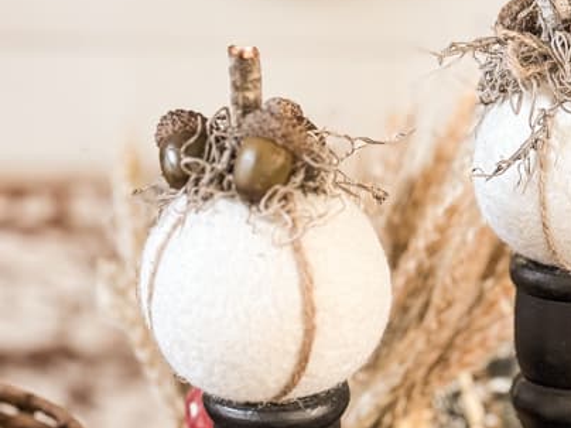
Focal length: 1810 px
> how far between the white wool pumpkin near (260, 295) and point (404, 383)
I need it in inches.
They're about 6.8 in apart.
> how far between point (332, 55) and the acorn near (269, 147)
I need it in inches.
They're about 42.6 in apart.
> how far between point (31, 413) and point (27, 328)
I need it in inches.
They're about 34.6 in apart.
> How far away does the white wool pumpkin near (260, 295) sit from the point where this was shot (inches)?
That's 19.5 in.
